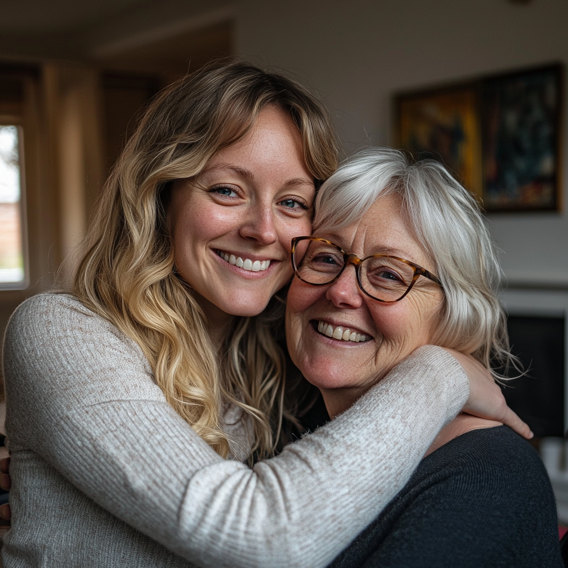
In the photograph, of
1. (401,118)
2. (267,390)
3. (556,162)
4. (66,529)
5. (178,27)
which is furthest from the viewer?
(178,27)

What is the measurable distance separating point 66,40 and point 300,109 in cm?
606

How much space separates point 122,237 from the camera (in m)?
1.40

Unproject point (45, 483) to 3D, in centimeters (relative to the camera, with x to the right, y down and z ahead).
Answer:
(-45, 38, 112)

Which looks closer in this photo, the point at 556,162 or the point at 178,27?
the point at 556,162

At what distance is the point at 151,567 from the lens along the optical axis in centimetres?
110

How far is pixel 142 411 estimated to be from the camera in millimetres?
974

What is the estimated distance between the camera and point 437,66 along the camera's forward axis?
12.4 feet

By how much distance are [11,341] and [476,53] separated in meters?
3.35

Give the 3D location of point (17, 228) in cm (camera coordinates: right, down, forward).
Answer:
(-282, -58, 621)

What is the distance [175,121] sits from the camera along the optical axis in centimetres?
137

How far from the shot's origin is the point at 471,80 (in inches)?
141

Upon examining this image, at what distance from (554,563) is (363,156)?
0.96m

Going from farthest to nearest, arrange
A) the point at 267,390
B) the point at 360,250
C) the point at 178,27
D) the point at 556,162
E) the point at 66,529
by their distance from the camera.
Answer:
1. the point at 178,27
2. the point at 556,162
3. the point at 267,390
4. the point at 360,250
5. the point at 66,529

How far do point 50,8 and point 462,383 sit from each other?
19.4ft

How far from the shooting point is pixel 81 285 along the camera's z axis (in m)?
1.30

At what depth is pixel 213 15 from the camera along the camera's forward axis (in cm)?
496

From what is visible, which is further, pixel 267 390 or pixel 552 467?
pixel 552 467

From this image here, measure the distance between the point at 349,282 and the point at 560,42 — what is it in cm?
269

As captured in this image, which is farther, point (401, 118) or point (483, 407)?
point (401, 118)

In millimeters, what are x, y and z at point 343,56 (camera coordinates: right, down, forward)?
(434, -1658, 4281)

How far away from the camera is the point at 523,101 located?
337cm

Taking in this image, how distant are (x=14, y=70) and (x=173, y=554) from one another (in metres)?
5.89
